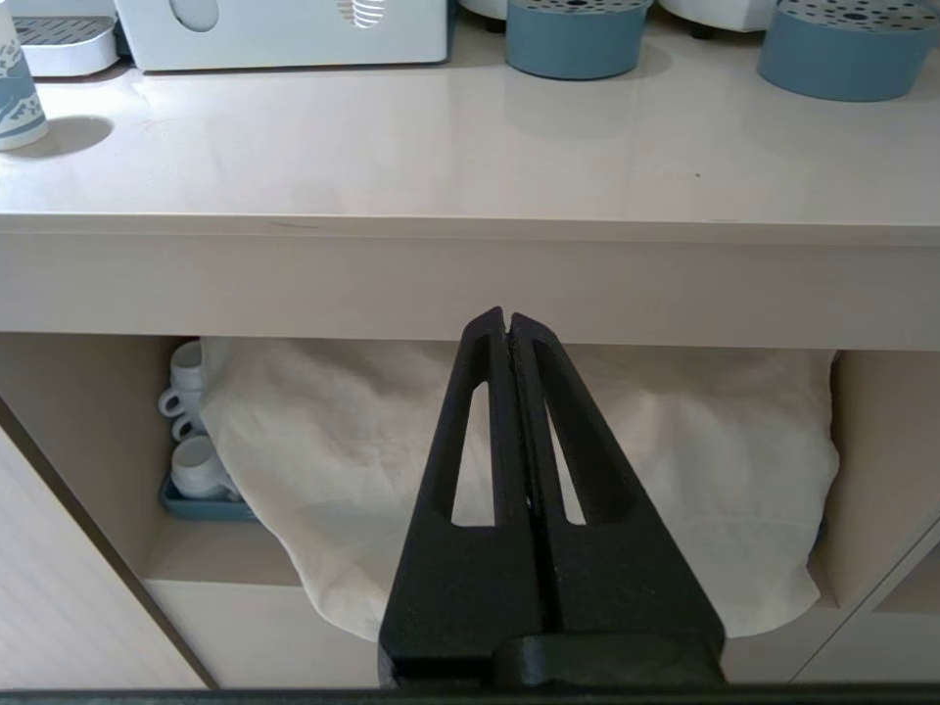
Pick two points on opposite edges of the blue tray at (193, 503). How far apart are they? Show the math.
Real size ≈ 10.9 cm
Edge pixels: (160, 493), (245, 521)
Apparent size = √((245 - 160)² + (521 - 493)²) = 89 px
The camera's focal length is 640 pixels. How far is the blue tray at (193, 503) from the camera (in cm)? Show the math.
Distance from the camera = focal length × real size / apparent size = 640 × 10.9 / 89 = 78.4 cm
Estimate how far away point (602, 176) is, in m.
0.415
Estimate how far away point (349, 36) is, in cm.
55.0
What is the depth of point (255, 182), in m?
0.418
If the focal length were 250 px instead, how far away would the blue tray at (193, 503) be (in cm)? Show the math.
Distance from the camera = focal length × real size / apparent size = 250 × 10.9 / 89 = 30.6 cm
